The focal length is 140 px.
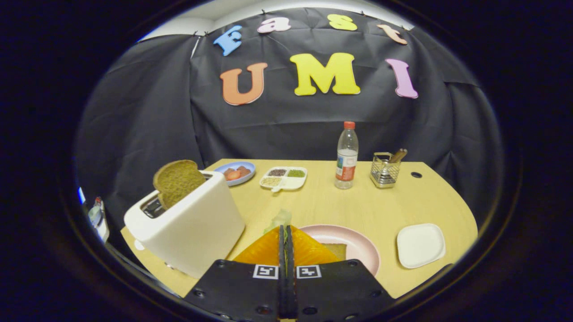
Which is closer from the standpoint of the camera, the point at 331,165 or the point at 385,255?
the point at 385,255

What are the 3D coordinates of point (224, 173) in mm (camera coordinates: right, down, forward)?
(-291, 46, 587)

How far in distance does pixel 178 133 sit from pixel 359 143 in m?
1.113

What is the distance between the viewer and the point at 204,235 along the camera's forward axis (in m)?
0.171

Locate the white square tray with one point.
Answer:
[421,245]

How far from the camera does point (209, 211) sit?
0.193 metres

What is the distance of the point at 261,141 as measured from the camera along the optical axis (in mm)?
836

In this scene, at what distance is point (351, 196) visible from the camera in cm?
40.1

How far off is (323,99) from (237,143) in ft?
1.944

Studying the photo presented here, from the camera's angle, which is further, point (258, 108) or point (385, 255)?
point (258, 108)

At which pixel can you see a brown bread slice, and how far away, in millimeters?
[177, 181], 180 millimeters

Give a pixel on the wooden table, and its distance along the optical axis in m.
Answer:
(322,205), 0.377 m

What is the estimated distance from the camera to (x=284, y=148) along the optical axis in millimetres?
831

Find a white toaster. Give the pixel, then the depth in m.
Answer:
(192, 223), 0.153 m

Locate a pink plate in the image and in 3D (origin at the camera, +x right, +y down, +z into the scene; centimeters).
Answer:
(357, 241), at (13.2, 17.6, 22.1)

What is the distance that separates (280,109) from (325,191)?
572 millimetres

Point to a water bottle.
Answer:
(347,156)

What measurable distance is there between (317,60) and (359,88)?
0.296 meters

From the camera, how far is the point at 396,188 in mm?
392

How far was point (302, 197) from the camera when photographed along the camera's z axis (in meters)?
0.431

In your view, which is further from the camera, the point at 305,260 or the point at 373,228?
the point at 373,228

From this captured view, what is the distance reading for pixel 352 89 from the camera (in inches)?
24.62

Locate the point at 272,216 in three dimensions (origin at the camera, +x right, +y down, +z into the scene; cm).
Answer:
(-4.6, 15.6, 34.8)
